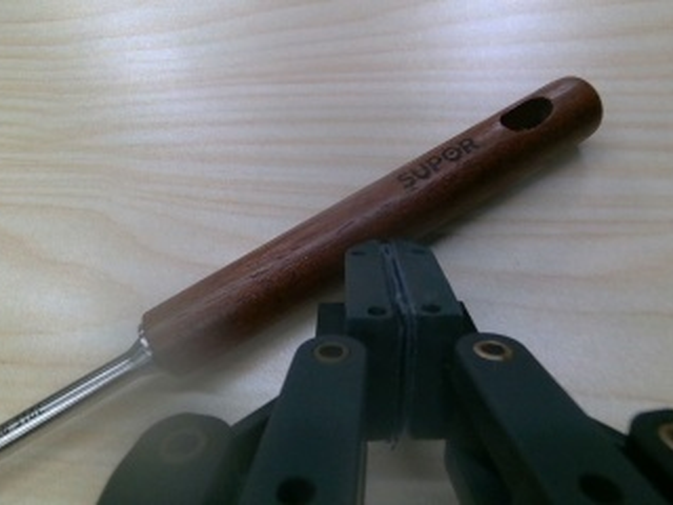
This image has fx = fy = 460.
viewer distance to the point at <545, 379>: 6 centimetres
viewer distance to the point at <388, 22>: 16 centimetres
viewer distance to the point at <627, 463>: 5 centimetres
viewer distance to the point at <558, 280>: 11 centimetres
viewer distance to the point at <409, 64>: 15 centimetres
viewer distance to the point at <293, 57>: 16 centimetres
